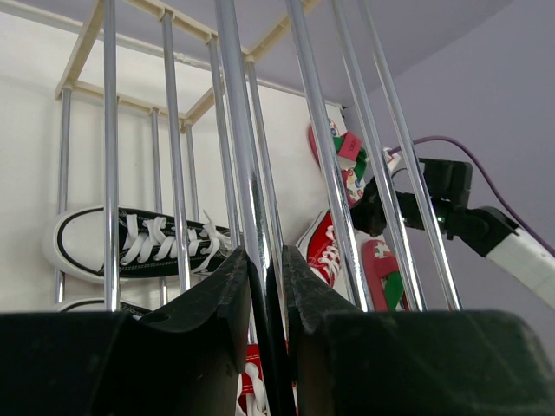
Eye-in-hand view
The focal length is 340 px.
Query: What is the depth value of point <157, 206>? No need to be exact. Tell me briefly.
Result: Along the camera's viewing axis, point <157, 206> is 48 cm out.
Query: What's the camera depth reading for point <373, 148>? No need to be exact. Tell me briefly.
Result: From where the picture was taken, point <373, 148> is about 18 cm away.
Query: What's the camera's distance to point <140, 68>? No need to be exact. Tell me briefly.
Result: Seen from the camera, point <140, 68> lies at a depth of 54 cm.
